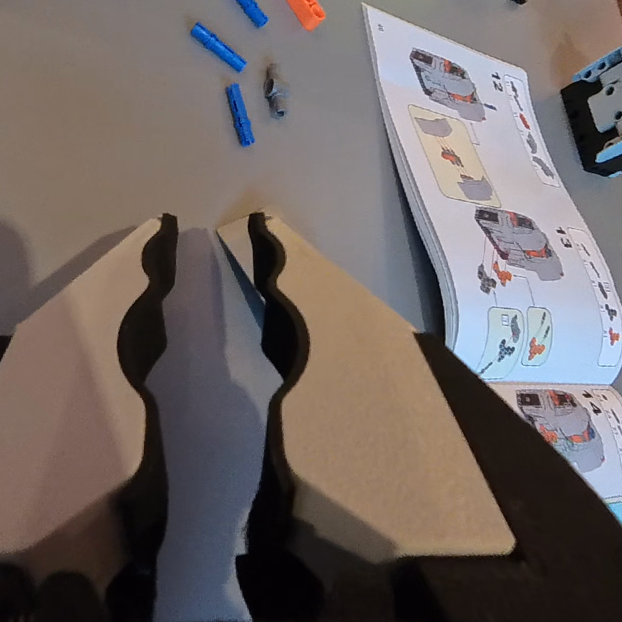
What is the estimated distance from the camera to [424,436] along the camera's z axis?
8.1 cm

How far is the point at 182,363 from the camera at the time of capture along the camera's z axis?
0.17 m

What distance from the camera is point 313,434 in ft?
0.26

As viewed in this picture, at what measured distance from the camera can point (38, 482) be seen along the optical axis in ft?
0.22

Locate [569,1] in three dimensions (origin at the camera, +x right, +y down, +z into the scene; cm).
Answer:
(17.9, -22.4, 43.1)

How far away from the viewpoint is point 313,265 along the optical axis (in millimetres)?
113

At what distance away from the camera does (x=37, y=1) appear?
0.553 ft

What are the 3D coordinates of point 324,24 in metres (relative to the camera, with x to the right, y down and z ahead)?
(0.004, -0.130, 0.255)

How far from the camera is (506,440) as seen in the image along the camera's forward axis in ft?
0.27

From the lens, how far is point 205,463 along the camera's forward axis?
169 millimetres

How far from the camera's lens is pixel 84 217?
0.16 metres
